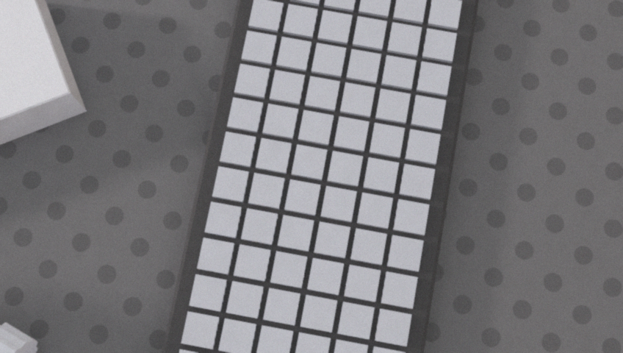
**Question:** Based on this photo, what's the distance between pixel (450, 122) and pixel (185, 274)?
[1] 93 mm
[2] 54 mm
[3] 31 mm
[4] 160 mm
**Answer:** [4]

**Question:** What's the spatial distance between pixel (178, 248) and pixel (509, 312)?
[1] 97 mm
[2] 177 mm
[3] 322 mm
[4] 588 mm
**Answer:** [2]

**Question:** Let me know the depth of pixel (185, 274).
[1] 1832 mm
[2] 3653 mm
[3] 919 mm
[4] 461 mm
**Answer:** [4]

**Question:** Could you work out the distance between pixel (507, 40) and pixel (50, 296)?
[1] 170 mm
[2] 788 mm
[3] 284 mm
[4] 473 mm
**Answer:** [3]

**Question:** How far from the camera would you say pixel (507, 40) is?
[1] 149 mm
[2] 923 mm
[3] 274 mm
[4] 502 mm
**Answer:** [4]

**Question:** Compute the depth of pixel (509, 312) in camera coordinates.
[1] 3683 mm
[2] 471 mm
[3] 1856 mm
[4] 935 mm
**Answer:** [2]

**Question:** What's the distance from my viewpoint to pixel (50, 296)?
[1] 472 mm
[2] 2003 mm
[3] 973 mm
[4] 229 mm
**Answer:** [1]

